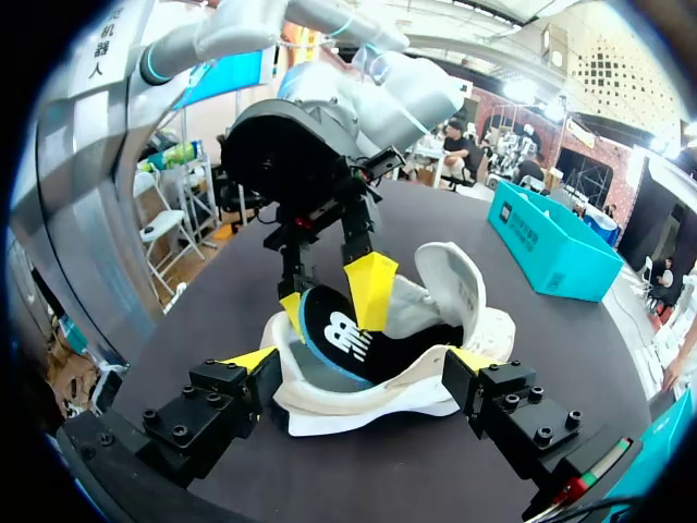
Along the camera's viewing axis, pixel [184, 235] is 147cm out.
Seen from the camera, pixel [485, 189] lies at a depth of 396cm.
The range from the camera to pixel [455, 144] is 249cm.
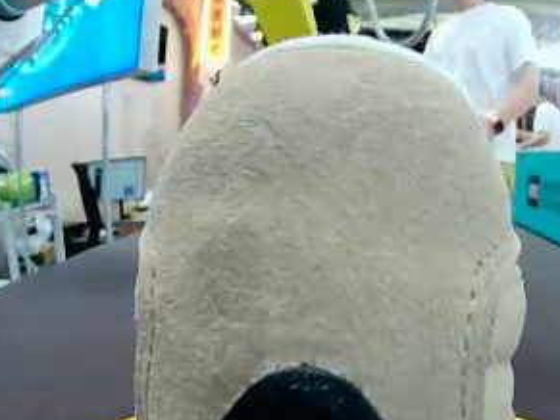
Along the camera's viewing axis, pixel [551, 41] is 483cm out.
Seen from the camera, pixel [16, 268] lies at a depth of 168cm.
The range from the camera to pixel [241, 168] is 6cm.
